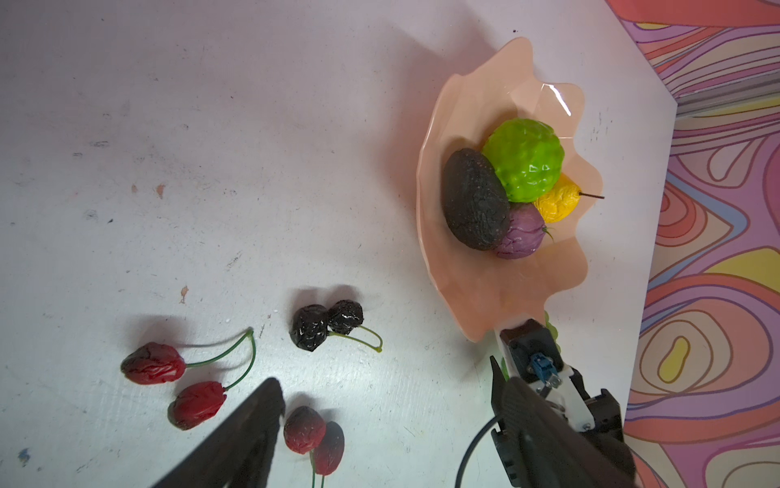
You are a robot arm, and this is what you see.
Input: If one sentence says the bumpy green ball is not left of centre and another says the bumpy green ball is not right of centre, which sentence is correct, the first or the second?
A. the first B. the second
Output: A. the first
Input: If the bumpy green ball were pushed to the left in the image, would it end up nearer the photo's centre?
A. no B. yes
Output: B. yes
